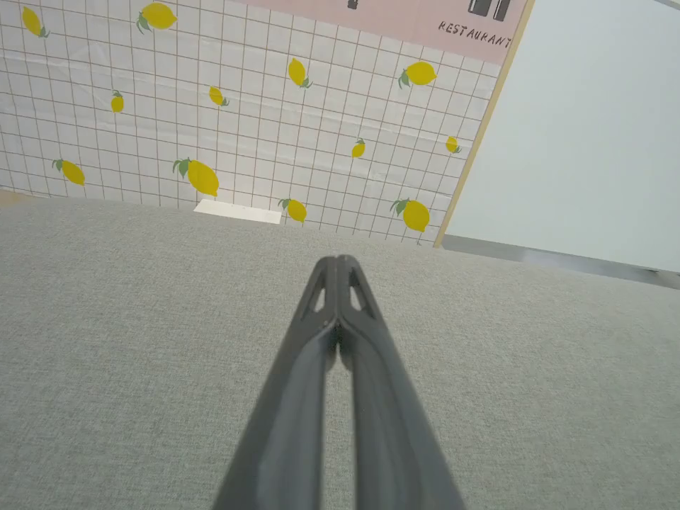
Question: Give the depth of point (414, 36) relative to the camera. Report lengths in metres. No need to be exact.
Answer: about 0.75 m

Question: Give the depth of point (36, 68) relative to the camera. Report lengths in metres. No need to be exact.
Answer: about 0.72 m

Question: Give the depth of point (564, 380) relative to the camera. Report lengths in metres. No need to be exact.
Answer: about 0.29 m

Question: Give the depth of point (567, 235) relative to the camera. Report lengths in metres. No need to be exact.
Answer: about 1.22 m

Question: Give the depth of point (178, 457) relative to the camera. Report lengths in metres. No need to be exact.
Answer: about 0.18 m

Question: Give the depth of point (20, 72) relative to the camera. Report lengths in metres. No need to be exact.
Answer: about 0.72 m

